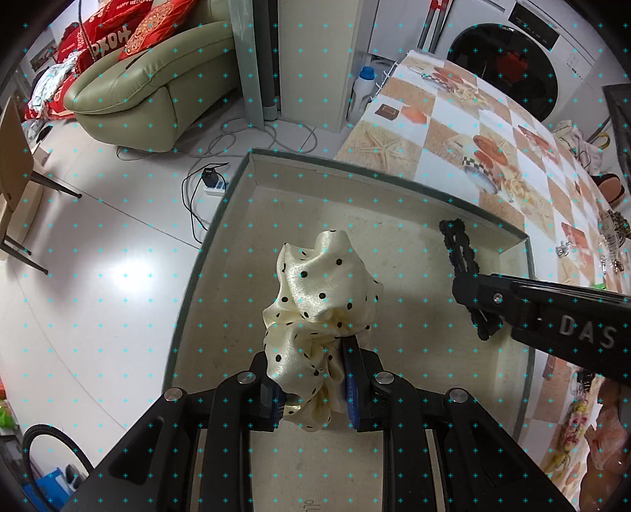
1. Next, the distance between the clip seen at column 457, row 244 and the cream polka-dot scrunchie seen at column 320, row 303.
4.3 inches
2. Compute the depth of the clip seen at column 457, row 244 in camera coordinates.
5.5 inches
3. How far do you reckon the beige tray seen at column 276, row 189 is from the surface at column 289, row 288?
3.7 inches
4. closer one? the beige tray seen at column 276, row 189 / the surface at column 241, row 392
The surface at column 241, row 392
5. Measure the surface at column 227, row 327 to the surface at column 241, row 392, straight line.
2.7 inches
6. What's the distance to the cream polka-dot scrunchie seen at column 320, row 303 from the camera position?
3.5 inches
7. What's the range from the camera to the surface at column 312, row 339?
3.5 inches
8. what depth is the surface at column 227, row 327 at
5.2 inches
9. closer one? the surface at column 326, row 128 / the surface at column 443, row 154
The surface at column 443, row 154
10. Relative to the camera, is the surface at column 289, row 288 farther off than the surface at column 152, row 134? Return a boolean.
False
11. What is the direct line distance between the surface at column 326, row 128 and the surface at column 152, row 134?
27.4 inches
